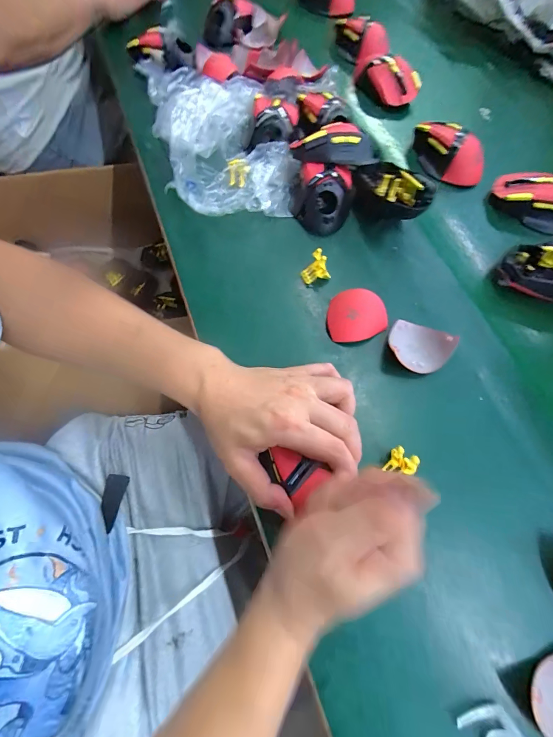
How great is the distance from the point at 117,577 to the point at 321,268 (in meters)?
0.389

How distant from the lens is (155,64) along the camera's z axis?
0.475 m

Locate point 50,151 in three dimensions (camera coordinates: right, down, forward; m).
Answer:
(-0.471, -0.451, 0.667)

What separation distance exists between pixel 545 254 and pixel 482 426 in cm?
22.6

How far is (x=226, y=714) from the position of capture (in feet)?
0.604

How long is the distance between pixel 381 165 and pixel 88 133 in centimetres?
63.4

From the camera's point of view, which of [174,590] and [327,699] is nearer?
[327,699]

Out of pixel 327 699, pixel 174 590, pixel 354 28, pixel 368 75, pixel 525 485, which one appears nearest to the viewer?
pixel 327 699

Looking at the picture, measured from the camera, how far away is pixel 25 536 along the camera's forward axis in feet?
0.858

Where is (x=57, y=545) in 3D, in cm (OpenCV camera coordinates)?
(-19.0, 15.4, 27.9)

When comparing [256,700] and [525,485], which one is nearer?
[256,700]

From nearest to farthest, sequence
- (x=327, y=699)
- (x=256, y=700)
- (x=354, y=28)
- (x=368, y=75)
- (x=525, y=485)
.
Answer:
(x=256, y=700) → (x=327, y=699) → (x=525, y=485) → (x=368, y=75) → (x=354, y=28)

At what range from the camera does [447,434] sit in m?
0.316

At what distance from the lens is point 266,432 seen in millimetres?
245

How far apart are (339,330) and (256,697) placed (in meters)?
0.283

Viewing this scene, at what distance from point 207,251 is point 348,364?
8.75 inches

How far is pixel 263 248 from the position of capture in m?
0.390

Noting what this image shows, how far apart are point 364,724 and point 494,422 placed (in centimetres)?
26.7

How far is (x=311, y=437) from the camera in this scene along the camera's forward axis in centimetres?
24.4

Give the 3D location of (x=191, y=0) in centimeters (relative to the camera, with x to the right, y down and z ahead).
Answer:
(-21.0, -91.5, 79.7)

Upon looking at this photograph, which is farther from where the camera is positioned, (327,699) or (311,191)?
(311,191)

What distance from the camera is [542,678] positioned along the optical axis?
9.43 inches

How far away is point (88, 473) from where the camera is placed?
1.285 ft
